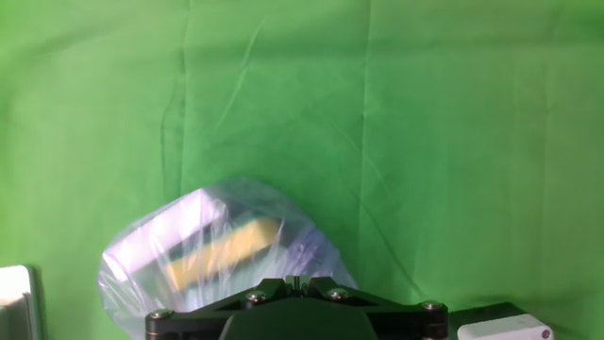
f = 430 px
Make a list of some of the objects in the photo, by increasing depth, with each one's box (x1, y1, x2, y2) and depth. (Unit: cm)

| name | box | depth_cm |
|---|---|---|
| clear plastic bag | [98, 178, 356, 339] | 34.1 |
| yellow block | [166, 218, 280, 291] | 34.5 |
| silver metallic object | [0, 265, 44, 340] | 41.0 |

